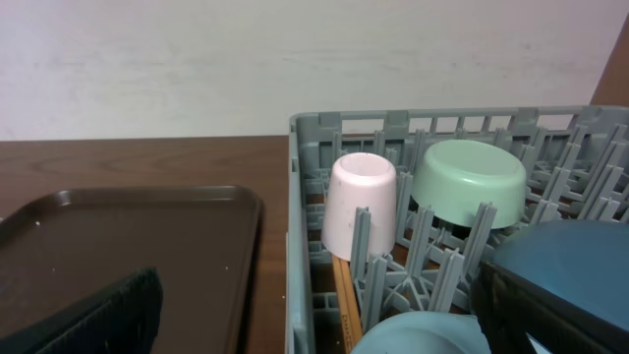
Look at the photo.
My fingers vs the cup at (361, 188): how far apart, left to right, in millimetres? No need to be exact.
Answer:
40 right
From where this photo was taken, how far away is the brown tray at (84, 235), in millimetres? No need to be exact.
Answer:
365
Still short of the cup at (361, 188) after the jaws advance 100 mm straight ahead? (yes/no)
Answer:
yes
